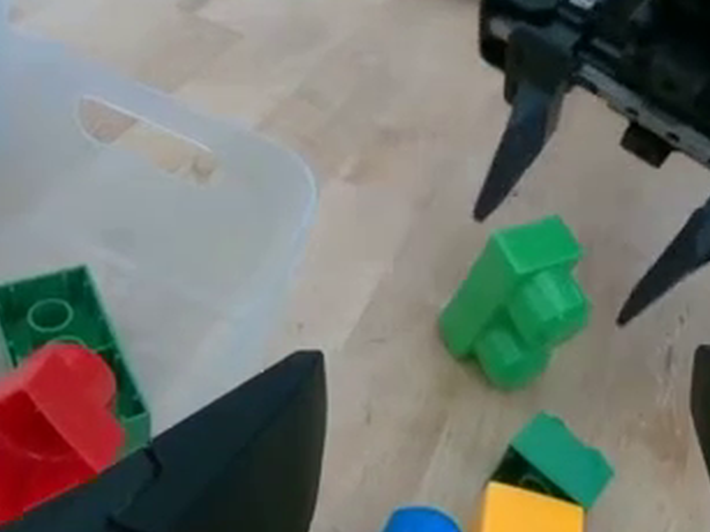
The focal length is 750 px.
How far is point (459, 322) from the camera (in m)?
0.291
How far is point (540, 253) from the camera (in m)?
0.267
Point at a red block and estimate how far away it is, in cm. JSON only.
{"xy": [21, 438], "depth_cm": 19.3}
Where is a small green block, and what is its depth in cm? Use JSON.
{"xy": [551, 463], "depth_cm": 24.2}
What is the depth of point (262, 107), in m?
0.381
